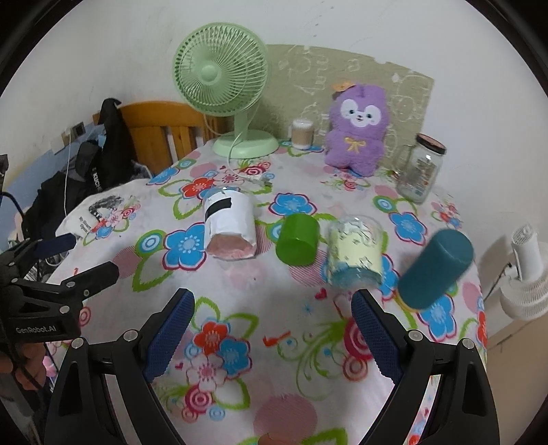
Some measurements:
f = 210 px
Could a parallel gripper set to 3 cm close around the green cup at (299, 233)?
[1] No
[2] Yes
[1] No
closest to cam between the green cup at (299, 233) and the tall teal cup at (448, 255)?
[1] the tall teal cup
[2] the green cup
[1] the tall teal cup
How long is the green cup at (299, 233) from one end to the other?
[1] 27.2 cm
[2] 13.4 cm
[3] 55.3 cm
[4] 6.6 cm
[4] 6.6 cm
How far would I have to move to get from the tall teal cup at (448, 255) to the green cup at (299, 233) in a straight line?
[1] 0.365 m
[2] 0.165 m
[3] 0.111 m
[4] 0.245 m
[2] 0.165 m
